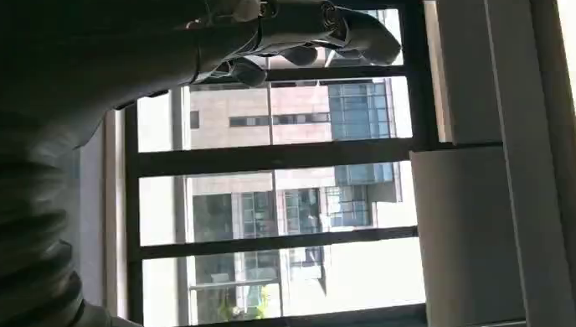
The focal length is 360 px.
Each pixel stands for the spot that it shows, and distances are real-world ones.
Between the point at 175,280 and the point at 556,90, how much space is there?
272.2cm

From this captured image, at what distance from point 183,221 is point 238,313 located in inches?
27.12

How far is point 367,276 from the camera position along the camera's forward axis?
235.9 cm

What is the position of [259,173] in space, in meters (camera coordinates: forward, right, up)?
(2.450, -0.185, -0.063)

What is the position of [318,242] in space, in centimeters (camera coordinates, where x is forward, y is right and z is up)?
(237.3, 20.5, -52.0)

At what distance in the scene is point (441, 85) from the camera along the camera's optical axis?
2.370 metres

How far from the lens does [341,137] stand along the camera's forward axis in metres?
2.489

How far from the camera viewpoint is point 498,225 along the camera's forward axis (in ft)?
7.184

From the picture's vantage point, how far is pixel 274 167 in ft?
8.005

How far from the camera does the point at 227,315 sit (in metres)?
2.356

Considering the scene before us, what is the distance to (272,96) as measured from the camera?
2527 mm

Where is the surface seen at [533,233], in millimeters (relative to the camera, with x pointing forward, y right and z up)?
(2112, 1514, -432)

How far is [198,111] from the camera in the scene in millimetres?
2511

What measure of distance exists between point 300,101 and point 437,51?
1012mm

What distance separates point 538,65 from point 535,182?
0.769 m

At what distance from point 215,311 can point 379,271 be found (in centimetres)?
109.8

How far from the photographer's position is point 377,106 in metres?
2.498

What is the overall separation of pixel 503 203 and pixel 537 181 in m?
0.246
